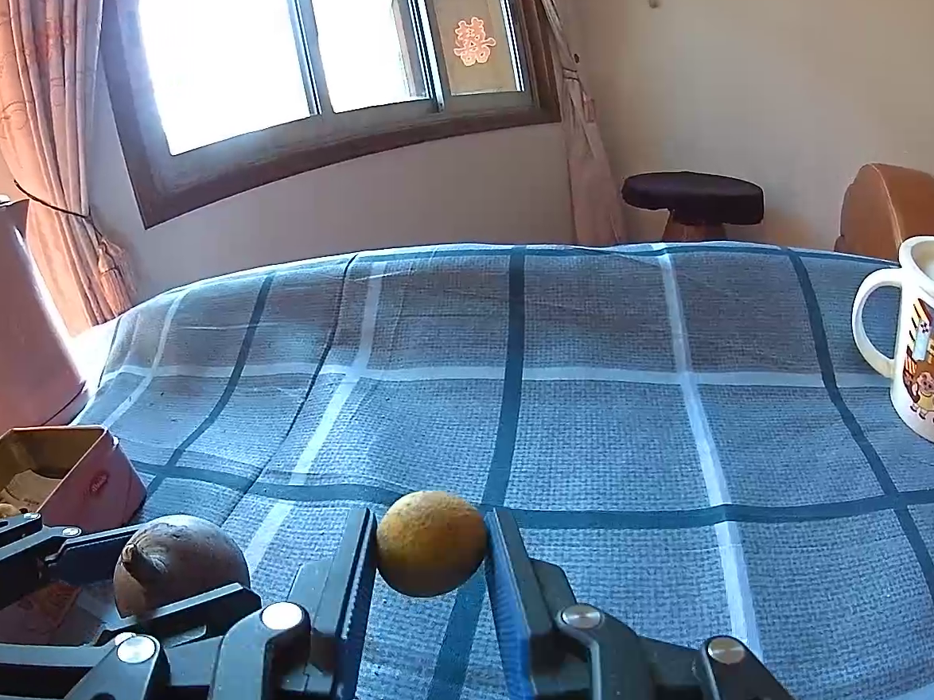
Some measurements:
If you widened the canvas to add room next to the small yellow fruit near (430,538) on the side away from the pink kettle, which edge would you extend, right or left? -> right
Someone ordered these by distance from the lens, farthest first: the small yellow fruit near (430,538), then the pink kettle. Is that wrong or correct? -> wrong
If I poke the right side of the small yellow fruit near (430,538), as seen in the image, does it move closer to the pink kettle? -> yes
When rendering a z-buffer whose values increase with distance from the camera, which has the smaller value, the small yellow fruit near (430,538) or the pink kettle? -> the small yellow fruit
